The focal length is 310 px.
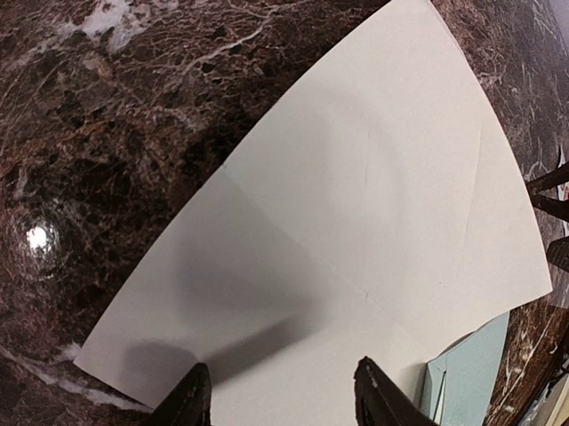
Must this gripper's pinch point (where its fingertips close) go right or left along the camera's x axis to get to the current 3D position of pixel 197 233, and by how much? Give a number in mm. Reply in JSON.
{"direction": "left", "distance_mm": 27}

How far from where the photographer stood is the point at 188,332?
3.62 inches

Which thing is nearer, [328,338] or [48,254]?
[48,254]

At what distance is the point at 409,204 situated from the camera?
0.13m

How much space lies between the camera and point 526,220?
19.1 centimetres

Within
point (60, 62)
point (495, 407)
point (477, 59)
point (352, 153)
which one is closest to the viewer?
point (60, 62)

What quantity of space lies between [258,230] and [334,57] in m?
0.07

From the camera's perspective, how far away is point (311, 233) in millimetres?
108

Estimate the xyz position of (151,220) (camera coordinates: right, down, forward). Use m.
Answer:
(-0.038, 0.002, 0.087)

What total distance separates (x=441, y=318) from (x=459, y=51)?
0.16 metres

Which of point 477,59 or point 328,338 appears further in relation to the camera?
point 477,59

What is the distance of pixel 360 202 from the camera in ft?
0.38

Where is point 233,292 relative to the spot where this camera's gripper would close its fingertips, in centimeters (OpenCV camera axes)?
(-1.7, -2.8, 0.5)

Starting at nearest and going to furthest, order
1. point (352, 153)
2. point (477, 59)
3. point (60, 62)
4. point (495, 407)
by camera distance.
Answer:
point (60, 62) → point (352, 153) → point (477, 59) → point (495, 407)

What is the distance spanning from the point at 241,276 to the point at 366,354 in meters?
0.07

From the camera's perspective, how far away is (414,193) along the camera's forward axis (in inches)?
5.06

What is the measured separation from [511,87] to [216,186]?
248 mm

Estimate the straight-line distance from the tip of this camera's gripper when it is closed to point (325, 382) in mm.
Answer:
34

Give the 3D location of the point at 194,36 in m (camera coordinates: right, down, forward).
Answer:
(-0.028, -0.060, 0.088)

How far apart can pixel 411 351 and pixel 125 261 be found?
13.8 centimetres

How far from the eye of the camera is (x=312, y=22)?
4.16 inches

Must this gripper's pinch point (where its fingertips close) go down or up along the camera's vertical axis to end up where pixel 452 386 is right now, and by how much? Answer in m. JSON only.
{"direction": "down", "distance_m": 0.061}

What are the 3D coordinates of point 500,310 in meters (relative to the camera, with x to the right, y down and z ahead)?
(0.166, 0.072, 0.178)

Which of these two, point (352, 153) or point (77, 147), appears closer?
point (77, 147)

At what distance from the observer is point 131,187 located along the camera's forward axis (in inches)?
3.29

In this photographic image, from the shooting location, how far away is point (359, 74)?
0.11 metres

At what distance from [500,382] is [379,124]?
0.899 feet
